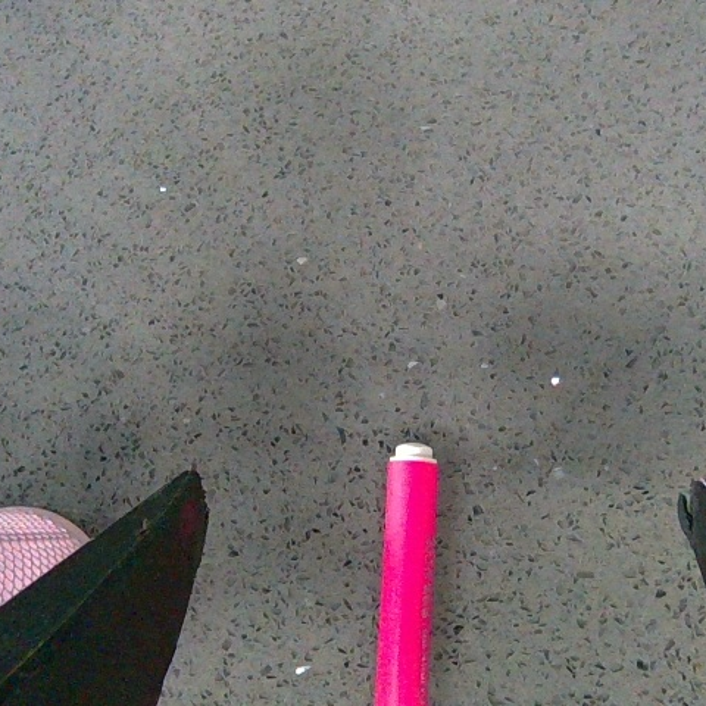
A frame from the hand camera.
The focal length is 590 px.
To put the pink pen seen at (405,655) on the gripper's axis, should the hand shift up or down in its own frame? down
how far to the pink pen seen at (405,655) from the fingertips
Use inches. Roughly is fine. 3
